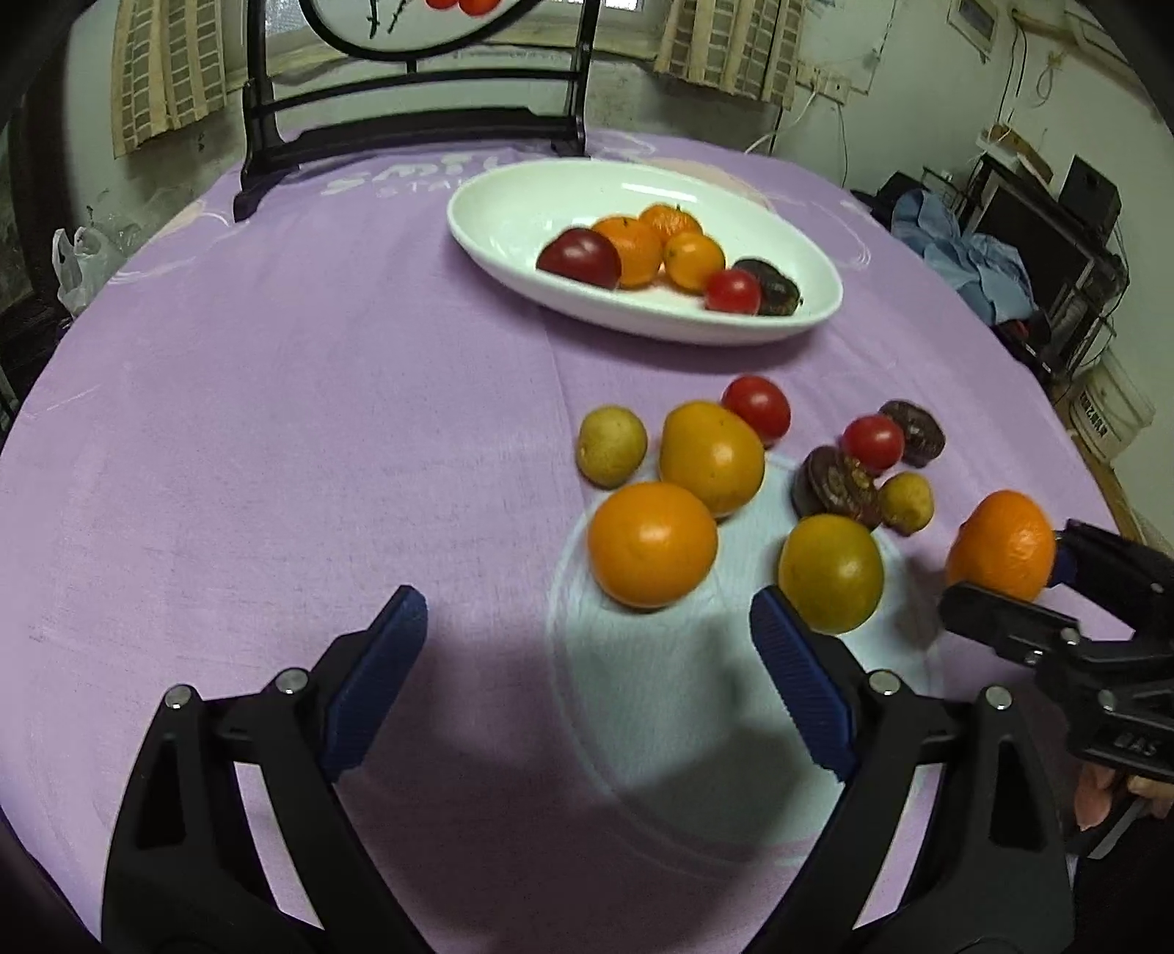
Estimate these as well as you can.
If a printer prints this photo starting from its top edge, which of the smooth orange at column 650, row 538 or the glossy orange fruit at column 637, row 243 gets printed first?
the glossy orange fruit
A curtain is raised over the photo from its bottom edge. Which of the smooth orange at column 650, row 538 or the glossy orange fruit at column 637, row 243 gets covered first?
the smooth orange
